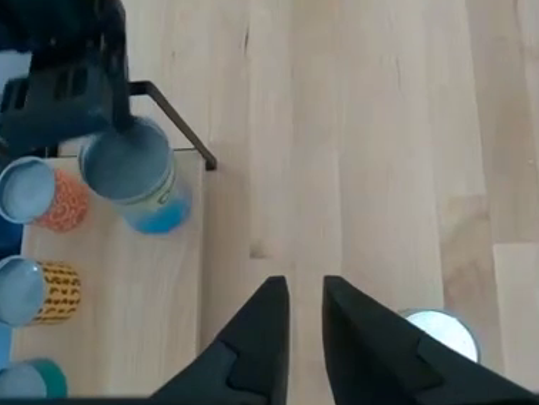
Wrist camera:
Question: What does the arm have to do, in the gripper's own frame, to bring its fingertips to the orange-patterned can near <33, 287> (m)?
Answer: The gripper should go 0.217 meters left, 0.148 meters down and 0.269 meters forward.

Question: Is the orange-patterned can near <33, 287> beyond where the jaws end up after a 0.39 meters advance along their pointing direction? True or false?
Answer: false

